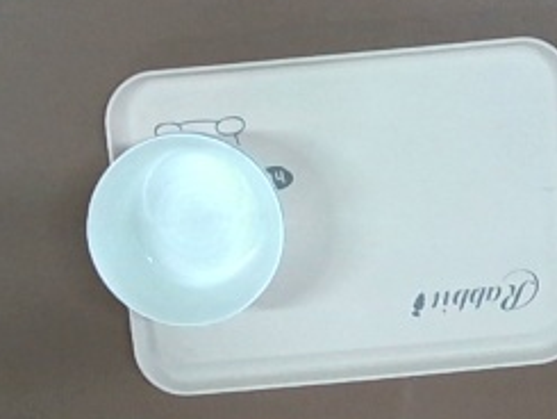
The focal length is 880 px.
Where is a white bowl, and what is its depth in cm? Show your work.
Pixel: (185, 222)
Edge pixels: (87, 229), (283, 229)
Apparent span = 283 - 87 = 196 px
True span ~ 11.9 cm
Distance from the camera = focal length * true span / apparent span = 880 * 11.9 / 196 = 53.4 cm
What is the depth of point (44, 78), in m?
0.577
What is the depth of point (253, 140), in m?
0.581
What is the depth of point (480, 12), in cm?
57.2
